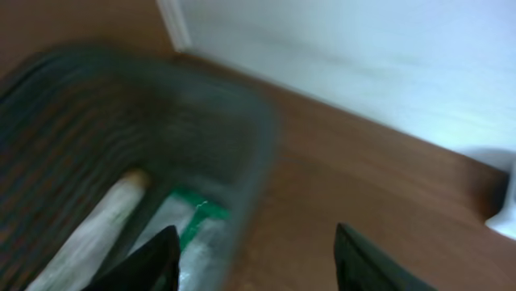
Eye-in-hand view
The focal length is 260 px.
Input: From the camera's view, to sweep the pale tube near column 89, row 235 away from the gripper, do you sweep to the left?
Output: Yes.
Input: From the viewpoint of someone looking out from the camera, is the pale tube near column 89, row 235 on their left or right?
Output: Left.
